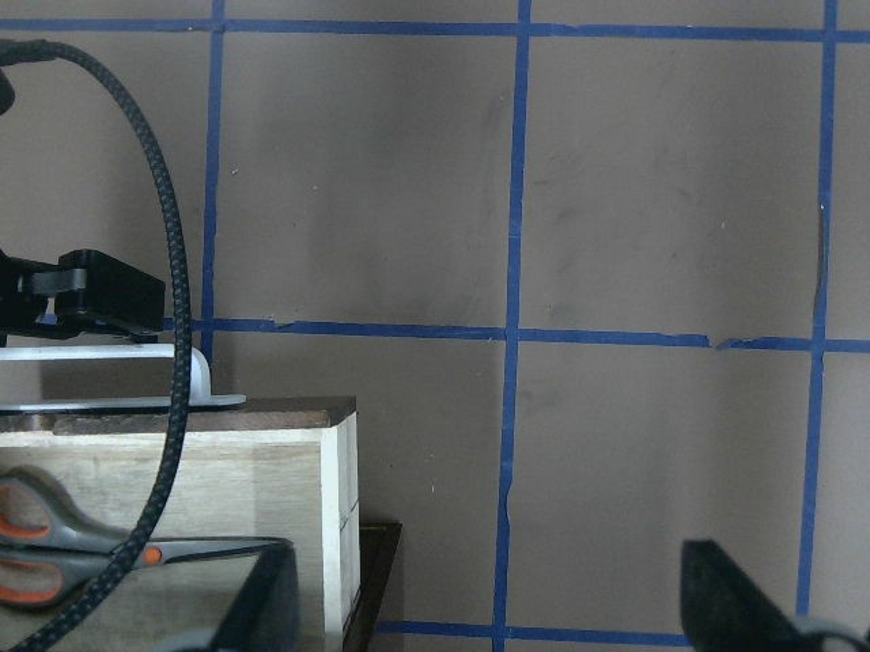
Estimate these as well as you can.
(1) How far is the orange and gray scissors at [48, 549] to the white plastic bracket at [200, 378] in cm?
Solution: about 14.3 cm
